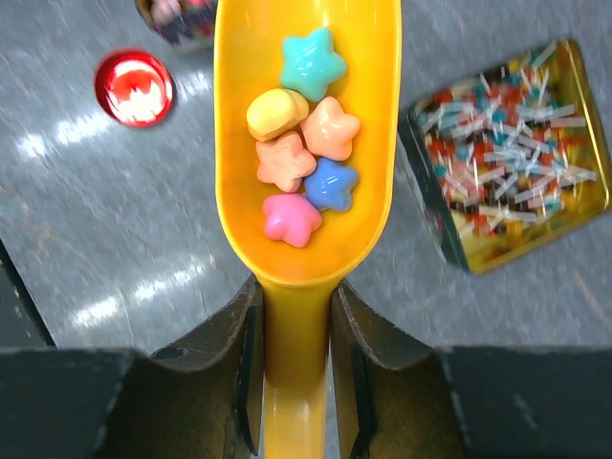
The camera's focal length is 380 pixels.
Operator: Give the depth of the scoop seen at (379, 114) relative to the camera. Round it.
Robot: 12 cm.
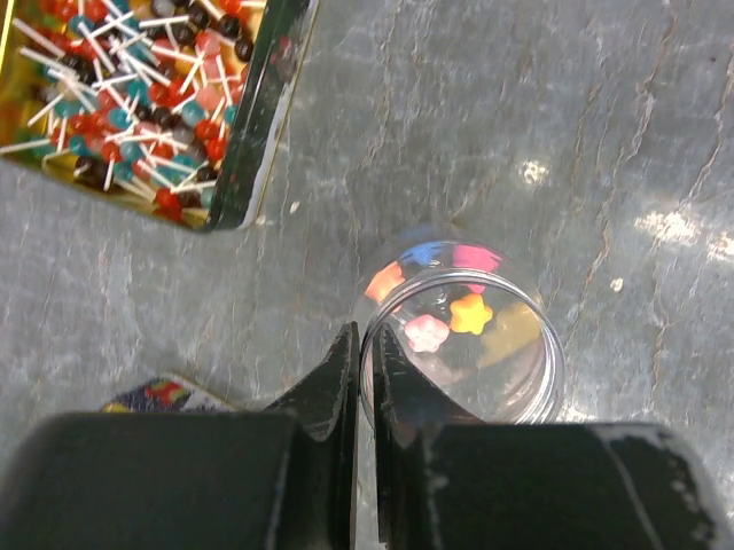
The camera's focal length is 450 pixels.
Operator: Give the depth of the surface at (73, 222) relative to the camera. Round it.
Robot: 33 cm.
